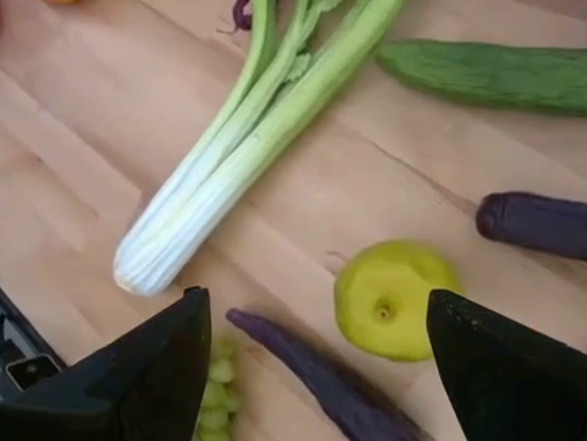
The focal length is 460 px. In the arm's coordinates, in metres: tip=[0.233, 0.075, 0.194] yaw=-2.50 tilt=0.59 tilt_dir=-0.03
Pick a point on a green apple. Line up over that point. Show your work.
Green apple: at (392, 298)
Going straight down, the gripper lands at: (437, 260)
Offset right in the picture ≈ -0.021 m
Offset up in the picture ≈ -0.022 m
Picture right, in the arm's axes = (cos(yaw), sin(yaw)) = (cos(-2.50), sin(-2.50)) = (-0.801, -0.598)
Picture up, in the arm's axes = (-sin(yaw), cos(yaw)) = (0.598, -0.801)
Move = offset right × picture right + offset up × picture up = -0.021 × (-0.801, -0.598) + (-0.022) × (0.598, -0.801) = (0.004, 0.030) m
New position = tip + move = (0.233, 0.075) + (0.004, 0.030) = (0.237, 0.105) m
Distance to move = √(0.004² + 0.030²) = 0.030 m
Lined up before moving (within 0.02 m)? 0.030 ≥ 0.02, so no
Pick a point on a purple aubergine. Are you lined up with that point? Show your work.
Purple aubergine: at (329, 386)
Going straight down, the gripper lands at: (437, 260)
Offset right in the picture ≈ -0.071 m
Offset up in the picture ≈ -0.087 m
Picture right, in the arm's axes = (cos(yaw), sin(yaw)) = (cos(-2.50), sin(-2.50)) = (-0.801, -0.598)
Picture up, in the arm's axes = (-sin(yaw), cos(yaw)) = (0.598, -0.801)
Move = offset right × picture right + offset up × picture up = -0.071 × (-0.801, -0.598) + (-0.087) × (0.598, -0.801) = (0.005, 0.112) m
New position = tip + move = (0.233, 0.075) + (0.005, 0.112) = (0.238, 0.187) m
Distance to move = √(0.005² + 0.112²) = 0.112 m
Lined up (within 0.02 m)? 0.112 ≥ 0.02, so no
